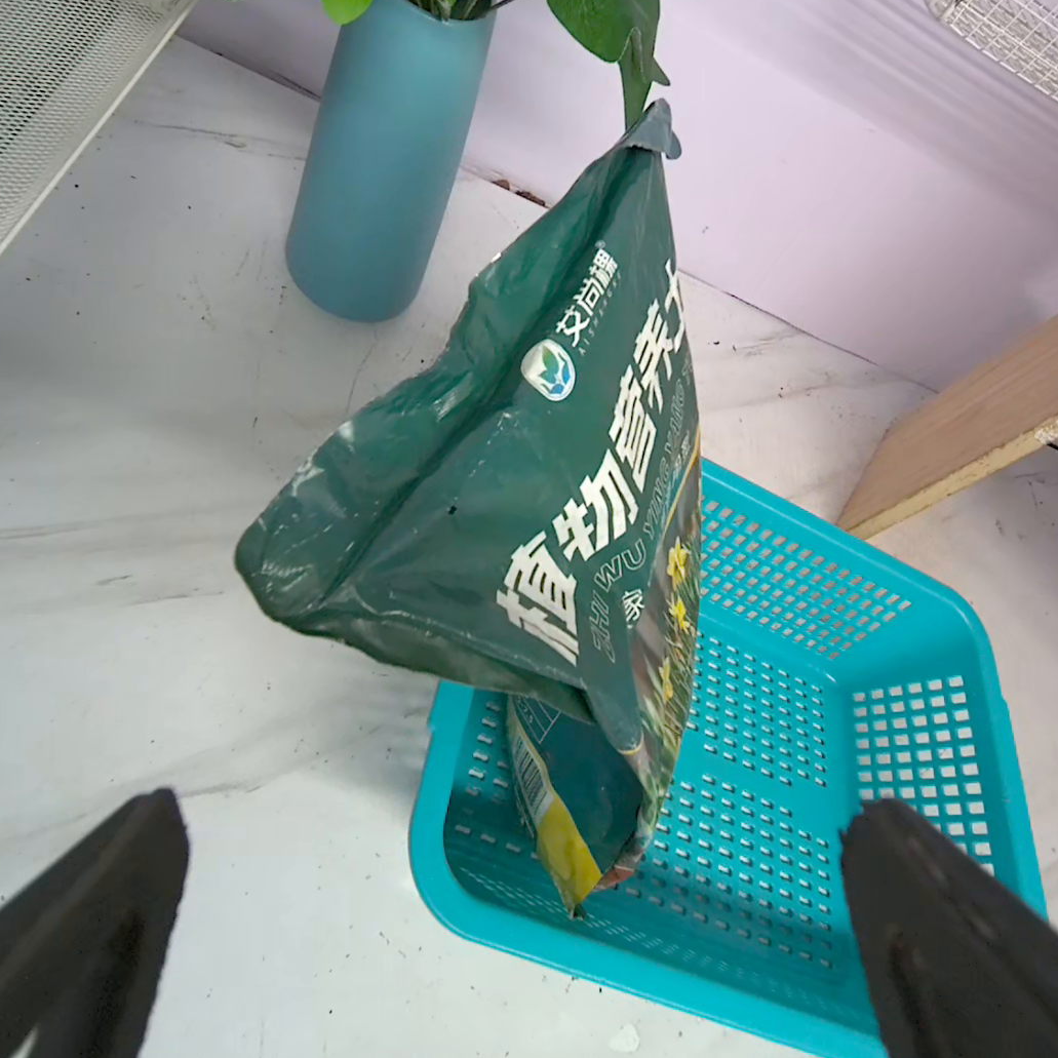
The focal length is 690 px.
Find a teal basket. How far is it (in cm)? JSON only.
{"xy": [846, 695], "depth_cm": 50.2}
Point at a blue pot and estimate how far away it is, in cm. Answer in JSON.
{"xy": [401, 91], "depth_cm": 36.1}
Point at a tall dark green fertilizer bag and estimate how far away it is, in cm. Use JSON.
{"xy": [476, 537], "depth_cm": 16.6}
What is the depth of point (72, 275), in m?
0.43
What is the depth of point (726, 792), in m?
0.43
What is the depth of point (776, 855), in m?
0.42
